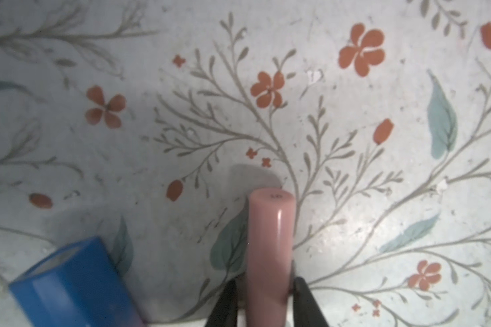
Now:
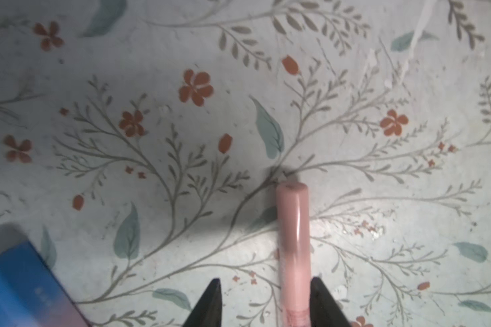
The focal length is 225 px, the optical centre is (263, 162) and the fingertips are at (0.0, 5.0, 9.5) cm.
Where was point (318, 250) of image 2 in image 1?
[462, 281]
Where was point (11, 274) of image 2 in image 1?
[80, 283]
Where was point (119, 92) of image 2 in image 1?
[260, 44]
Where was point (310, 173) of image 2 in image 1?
[477, 182]
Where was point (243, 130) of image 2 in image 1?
[409, 116]
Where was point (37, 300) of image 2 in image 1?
[111, 322]
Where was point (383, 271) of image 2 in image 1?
out of view
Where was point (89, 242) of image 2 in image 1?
[180, 244]
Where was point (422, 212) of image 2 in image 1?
out of view
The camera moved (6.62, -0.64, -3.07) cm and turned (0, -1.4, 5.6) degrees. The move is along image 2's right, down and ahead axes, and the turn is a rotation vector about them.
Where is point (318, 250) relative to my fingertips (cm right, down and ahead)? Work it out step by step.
In image 1: (462, 281)
Lens distortion: small
With the camera's turn undone = (462, 281) rotated by (0, 1.4, -5.6) degrees = (483, 263)
Parallax in x = 483 - 318 = 165 px
Pixels from centre = 483 - 263 = 220 px
Depth = (focal length * move right - pixels from centre * move ahead) / parallax = (225 * 6.62 - 220 * (-3.07)) / 165 = (1489.5 - (-675.4)) / 165 = 2164.9 / 165 = 13.1 cm
Right of the camera: about 3.2 cm
Down from the camera: about 4.8 cm
From the fingertips = (right, down, depth) - fingertips = (3.2, 4.8, 13.1) - (0.0, 5.0, 9.5) = (3.2, -0.2, 3.6) cm
Would the fingertips close on that exact spot? no
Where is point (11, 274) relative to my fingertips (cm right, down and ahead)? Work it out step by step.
In image 1: (80, 283)
Lens distortion: small
With the camera's turn undone = (80, 283) rotated by (0, 1.4, -5.6) degrees = (101, 297)
Parallax in x = 101 - 11 = 90 px
Pixels from centre = 101 - 263 = -162 px
Depth = (focal length * move right - pixels from centre * move ahead) / parallax = (225 * 6.62 - (-162) * (-3.07)) / 90 = (1489.5 - 497.34) / 90 = 992.16 / 90 = 11.0 cm
Right of the camera: about -12.4 cm
Down from the camera: about 5.2 cm
From the fingertips = (right, down, depth) - fingertips = (-12.4, 5.2, 11.0) - (0.0, 5.0, 9.5) = (-12.4, 0.2, 1.5) cm
Would the fingertips close on that exact spot? no
